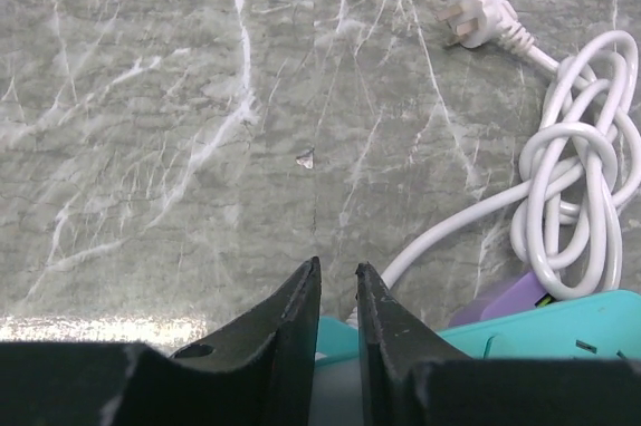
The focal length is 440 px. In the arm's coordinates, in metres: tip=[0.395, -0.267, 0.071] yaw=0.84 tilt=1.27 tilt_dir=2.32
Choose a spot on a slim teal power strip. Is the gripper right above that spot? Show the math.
Slim teal power strip: pixel (616, 323)
Going straight down, the gripper lands at: (308, 302)
Error right in the image ≈ 0.095 m
Error up in the image ≈ -0.015 m
Image right, in the arm's axes = (cos(yaw), sin(yaw)) = (cos(0.84), sin(0.84)) = (0.667, 0.745)
Image up, in the arm's axes = (-sin(yaw), cos(yaw)) = (-0.745, 0.667)
Move = error right × image right + error up × image up = 0.095 × (0.667, 0.745) + (-0.015) × (-0.745, 0.667) = (0.075, 0.061) m
Target = tip + move = (0.395, -0.267) + (0.075, 0.061) = (0.470, -0.206) m
Length of the move = √(0.075² + 0.061²) = 0.097 m
Lined up (within 0.02 m)? 0.097 ≥ 0.02, so no
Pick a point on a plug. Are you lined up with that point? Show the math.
Plug: pixel (480, 17)
Going straight down, the gripper lands at: (308, 302)
Error right in the image ≈ 0.091 m
Error up in the image ≈ 0.174 m
Image right, in the arm's axes = (cos(yaw), sin(yaw)) = (cos(0.84), sin(0.84)) = (0.667, 0.745)
Image up, in the arm's axes = (-sin(yaw), cos(yaw)) = (-0.745, 0.667)
Move = error right × image right + error up × image up = 0.091 × (0.667, 0.745) + 0.174 × (-0.745, 0.667) = (-0.069, 0.184) m
Target = tip + move = (0.395, -0.267) + (-0.069, 0.184) = (0.326, -0.083) m
Length of the move = √((-0.069)² + 0.184²) = 0.197 m
Lined up (within 0.02 m)? 0.197 ≥ 0.02, so no
